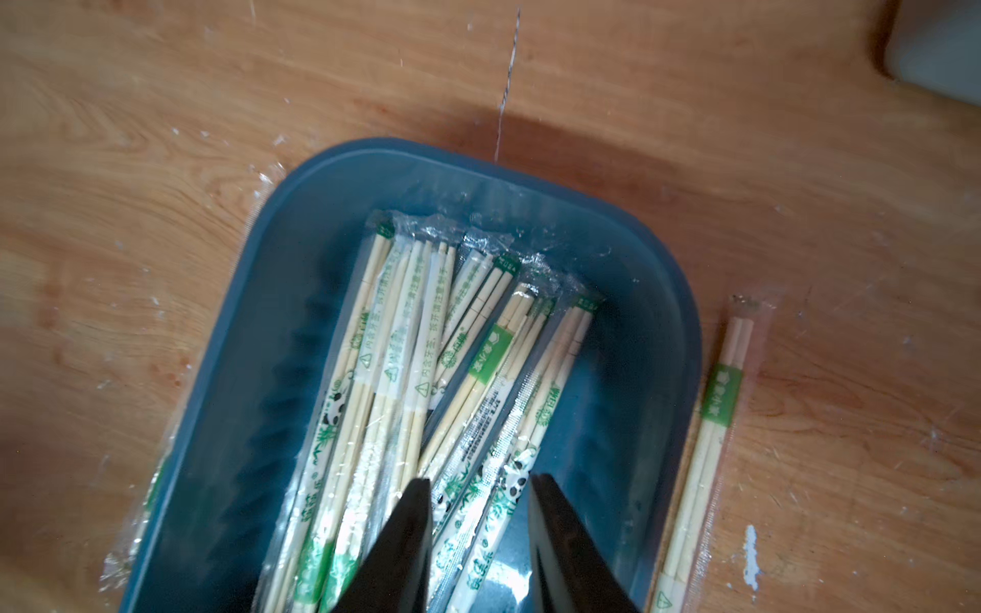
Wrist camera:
The blue storage box at (614, 439): how far in front of the fingers, along the direction the hand points? (Unit: centimetres)
=> 4.4
What lateral offset separates the blue storage box at (614, 439) from the gripper's fingertips? (Unit: centimetres) Count right as positive.
=> 5.6
